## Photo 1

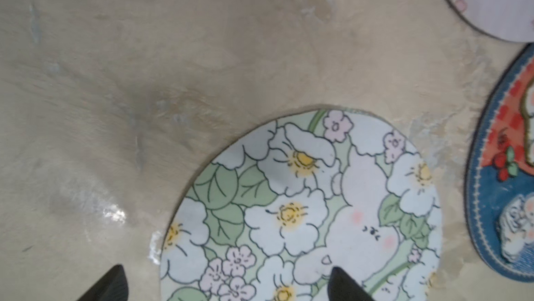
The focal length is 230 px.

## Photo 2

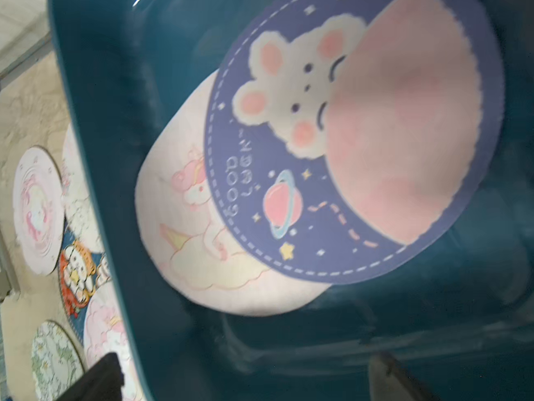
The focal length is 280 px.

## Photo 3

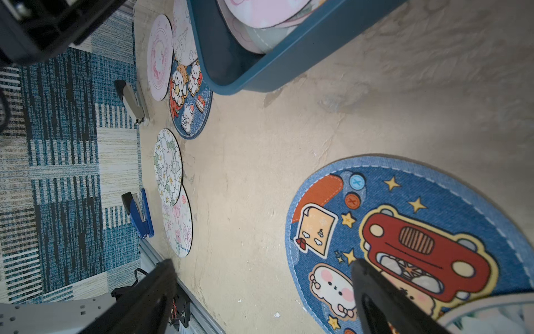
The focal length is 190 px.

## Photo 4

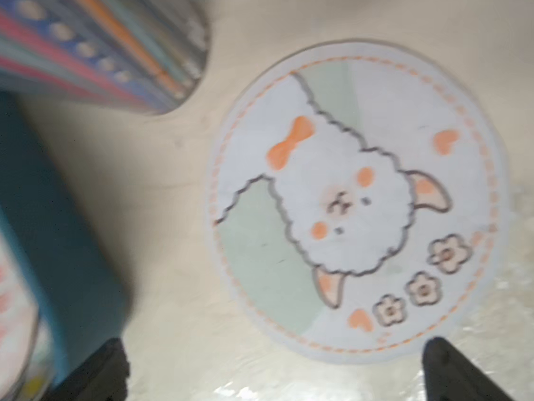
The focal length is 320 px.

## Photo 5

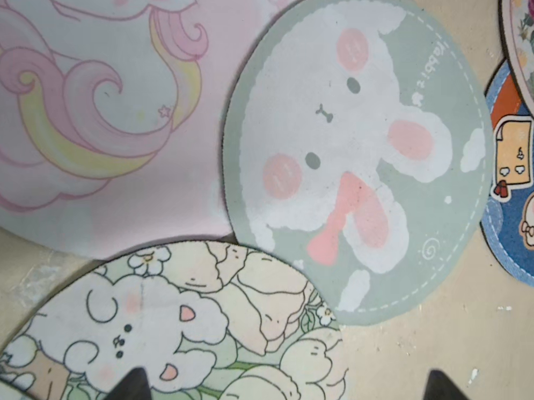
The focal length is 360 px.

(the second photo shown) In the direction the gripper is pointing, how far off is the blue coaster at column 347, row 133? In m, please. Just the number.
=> 0.100
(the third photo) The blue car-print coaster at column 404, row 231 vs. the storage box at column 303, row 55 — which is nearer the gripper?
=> blue car-print coaster
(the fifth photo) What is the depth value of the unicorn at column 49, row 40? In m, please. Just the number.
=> 0.142
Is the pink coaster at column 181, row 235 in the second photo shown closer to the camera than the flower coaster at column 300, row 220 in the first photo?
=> no
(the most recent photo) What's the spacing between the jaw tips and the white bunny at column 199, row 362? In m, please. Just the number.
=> 0.097
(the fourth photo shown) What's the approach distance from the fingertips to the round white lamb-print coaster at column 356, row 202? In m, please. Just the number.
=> 0.107
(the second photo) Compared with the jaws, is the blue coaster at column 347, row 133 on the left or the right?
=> right
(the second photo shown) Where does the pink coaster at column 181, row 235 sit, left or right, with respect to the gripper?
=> left
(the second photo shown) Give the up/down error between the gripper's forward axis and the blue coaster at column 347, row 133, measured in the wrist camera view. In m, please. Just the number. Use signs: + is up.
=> +0.056
